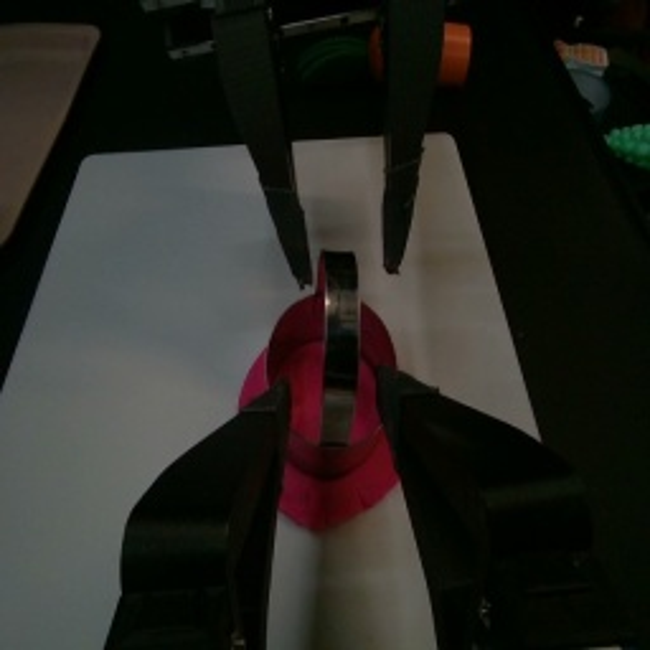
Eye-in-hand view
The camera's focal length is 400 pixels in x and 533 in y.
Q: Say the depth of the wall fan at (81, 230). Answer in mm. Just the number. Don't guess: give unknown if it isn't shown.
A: unknown
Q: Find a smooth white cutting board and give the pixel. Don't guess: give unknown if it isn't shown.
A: (153, 255)
